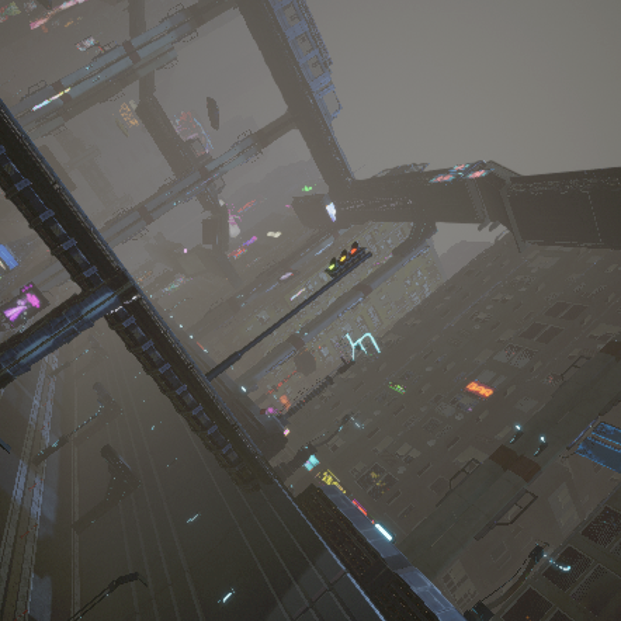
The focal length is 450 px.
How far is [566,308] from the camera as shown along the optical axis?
39.7 meters

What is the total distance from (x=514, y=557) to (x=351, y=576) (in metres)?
19.9

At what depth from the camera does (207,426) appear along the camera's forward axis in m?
21.2

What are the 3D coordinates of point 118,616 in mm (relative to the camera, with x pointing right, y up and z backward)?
(-9346, -14811, -20784)

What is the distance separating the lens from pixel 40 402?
36.3m

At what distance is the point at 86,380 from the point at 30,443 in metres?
23.7

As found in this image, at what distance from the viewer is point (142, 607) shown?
20.5m

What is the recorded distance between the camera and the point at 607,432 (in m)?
24.5

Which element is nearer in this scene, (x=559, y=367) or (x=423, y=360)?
(x=559, y=367)

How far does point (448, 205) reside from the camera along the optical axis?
46.1 meters

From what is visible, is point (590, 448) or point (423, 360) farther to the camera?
point (423, 360)

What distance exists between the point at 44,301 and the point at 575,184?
128ft

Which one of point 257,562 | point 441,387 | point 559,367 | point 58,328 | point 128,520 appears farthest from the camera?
point 441,387

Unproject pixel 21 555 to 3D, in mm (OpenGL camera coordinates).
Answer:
(-14068, -11934, -20276)

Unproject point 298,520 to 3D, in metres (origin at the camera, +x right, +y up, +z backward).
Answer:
(-0.66, -9.62, -20.69)

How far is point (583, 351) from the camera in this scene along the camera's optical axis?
1453 inches

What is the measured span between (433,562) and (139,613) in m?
13.8

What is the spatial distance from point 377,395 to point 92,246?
2997cm

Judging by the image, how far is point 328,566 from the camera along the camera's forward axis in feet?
59.7

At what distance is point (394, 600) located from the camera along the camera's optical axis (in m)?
16.7

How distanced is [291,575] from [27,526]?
14752mm

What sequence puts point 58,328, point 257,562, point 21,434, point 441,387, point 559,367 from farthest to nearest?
point 441,387 → point 559,367 → point 21,434 → point 257,562 → point 58,328

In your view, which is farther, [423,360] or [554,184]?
[423,360]
